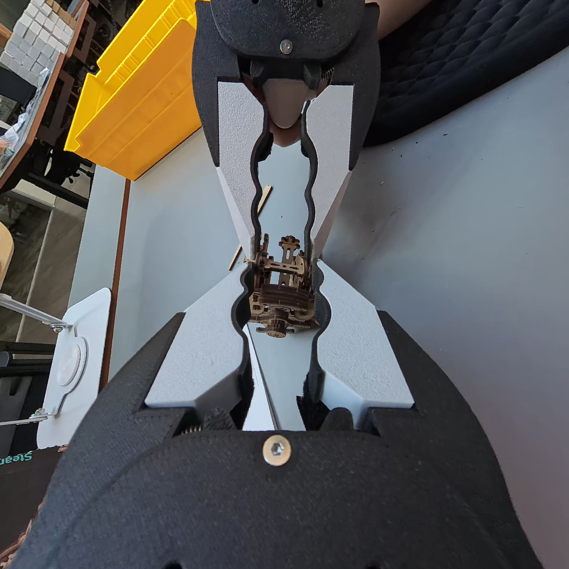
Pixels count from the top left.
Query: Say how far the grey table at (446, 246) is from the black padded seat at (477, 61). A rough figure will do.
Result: 134 mm
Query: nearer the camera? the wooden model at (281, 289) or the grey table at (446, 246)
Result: the wooden model
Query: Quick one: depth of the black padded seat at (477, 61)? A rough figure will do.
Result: 169 mm
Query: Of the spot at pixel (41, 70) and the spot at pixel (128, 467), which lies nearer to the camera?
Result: the spot at pixel (128, 467)
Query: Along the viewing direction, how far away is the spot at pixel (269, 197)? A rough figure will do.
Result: 266 mm
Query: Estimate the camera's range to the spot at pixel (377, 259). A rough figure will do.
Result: 186 mm
